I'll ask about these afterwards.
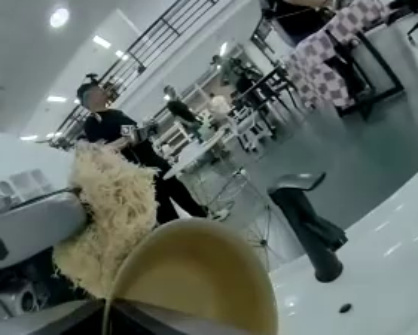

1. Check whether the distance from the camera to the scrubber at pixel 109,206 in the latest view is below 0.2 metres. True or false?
true
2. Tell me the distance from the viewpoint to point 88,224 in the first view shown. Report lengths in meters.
0.11 metres
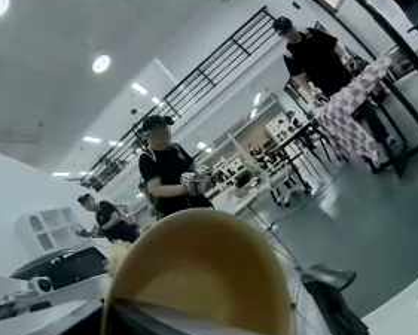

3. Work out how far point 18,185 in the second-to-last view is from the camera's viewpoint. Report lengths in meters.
2.15 metres
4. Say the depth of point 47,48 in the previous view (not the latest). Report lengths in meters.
4.85 metres
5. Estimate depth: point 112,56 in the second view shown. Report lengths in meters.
5.74 metres
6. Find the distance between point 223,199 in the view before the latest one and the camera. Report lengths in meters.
2.55 metres
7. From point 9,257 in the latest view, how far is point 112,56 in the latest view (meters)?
5.92 metres
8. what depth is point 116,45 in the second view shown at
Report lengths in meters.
5.67 metres
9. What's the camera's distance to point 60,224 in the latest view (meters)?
2.55 metres
